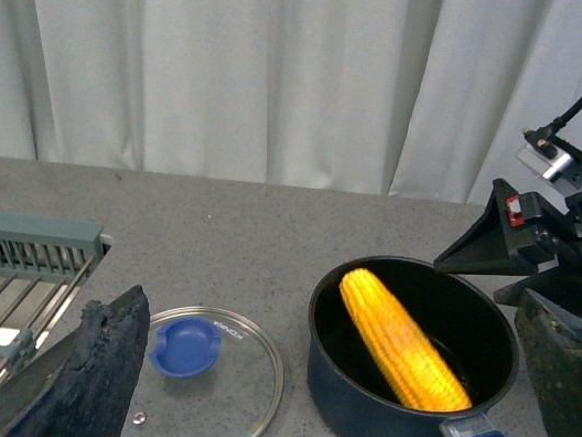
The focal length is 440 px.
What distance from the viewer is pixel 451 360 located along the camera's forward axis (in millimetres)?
424

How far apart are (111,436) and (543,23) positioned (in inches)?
25.04

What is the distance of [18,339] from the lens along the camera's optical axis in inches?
18.02

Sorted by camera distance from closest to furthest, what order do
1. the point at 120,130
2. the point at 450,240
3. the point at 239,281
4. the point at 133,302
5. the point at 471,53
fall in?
the point at 133,302
the point at 239,281
the point at 471,53
the point at 450,240
the point at 120,130

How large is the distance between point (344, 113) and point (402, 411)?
43.6cm

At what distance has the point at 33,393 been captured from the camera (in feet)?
0.215

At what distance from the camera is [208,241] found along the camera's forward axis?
1.896 feet

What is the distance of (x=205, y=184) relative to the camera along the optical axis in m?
0.696

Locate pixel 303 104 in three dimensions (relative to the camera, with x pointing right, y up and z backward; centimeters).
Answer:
(1.8, 16.6, -64.4)

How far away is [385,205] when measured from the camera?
26.85 inches

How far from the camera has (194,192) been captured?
0.675 metres

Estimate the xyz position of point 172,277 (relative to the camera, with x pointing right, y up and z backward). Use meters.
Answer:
(-0.139, -0.069, -0.515)

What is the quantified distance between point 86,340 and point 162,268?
1.533ft

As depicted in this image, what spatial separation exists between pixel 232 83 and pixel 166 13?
0.398ft

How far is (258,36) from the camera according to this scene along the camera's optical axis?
584 millimetres

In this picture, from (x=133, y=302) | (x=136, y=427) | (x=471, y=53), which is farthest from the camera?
(x=471, y=53)

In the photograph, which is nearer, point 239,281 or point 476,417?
point 476,417

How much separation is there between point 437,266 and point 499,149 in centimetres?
36.9

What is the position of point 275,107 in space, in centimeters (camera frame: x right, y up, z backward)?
(-2.4, 16.4, -65.4)

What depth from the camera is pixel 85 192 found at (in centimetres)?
65.9

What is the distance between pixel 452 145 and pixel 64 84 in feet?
1.896

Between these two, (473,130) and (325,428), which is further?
(473,130)

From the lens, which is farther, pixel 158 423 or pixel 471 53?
pixel 471 53
